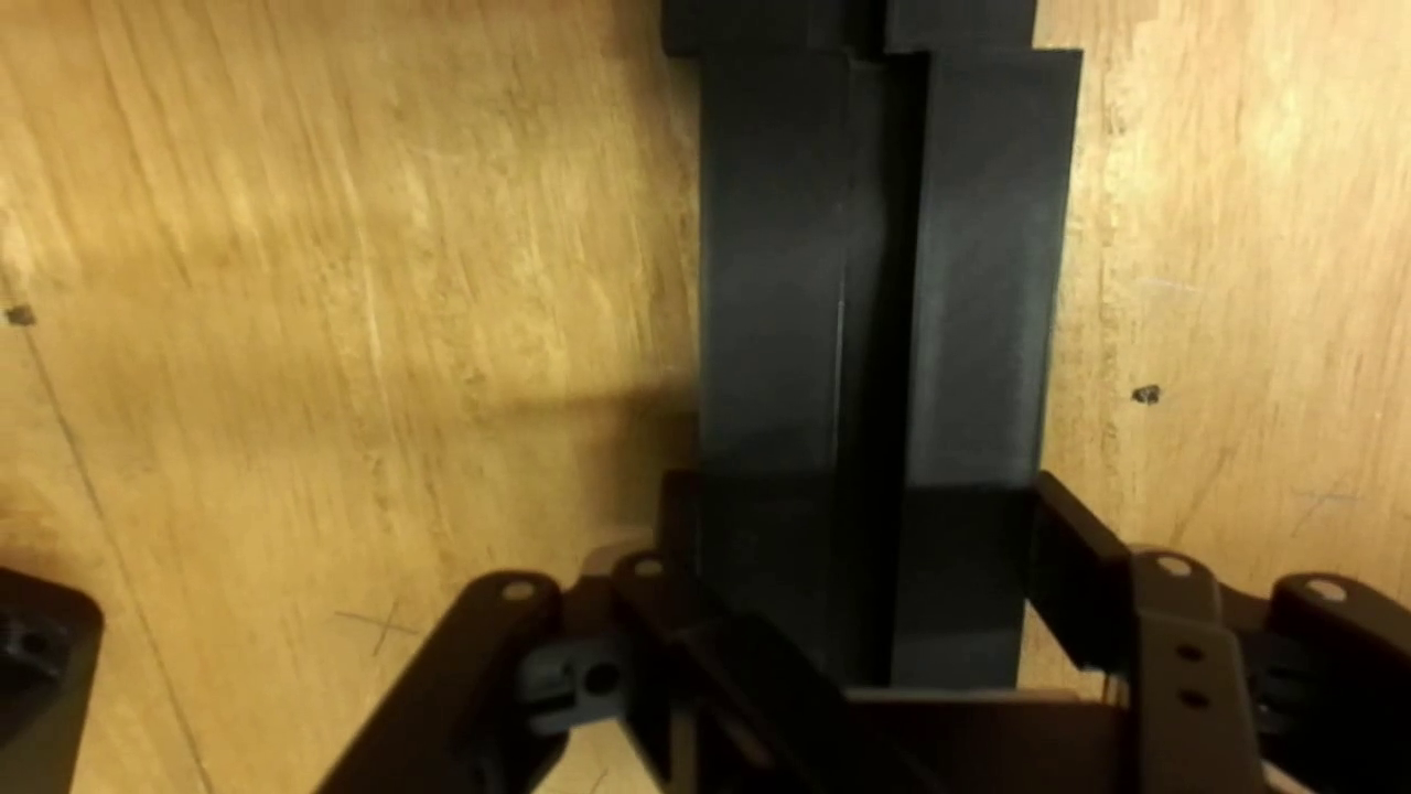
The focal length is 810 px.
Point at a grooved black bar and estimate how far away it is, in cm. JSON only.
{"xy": [1001, 106], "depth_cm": 12.9}
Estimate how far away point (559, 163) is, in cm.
15.6
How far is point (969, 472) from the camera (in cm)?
14.6
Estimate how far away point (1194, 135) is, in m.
0.156
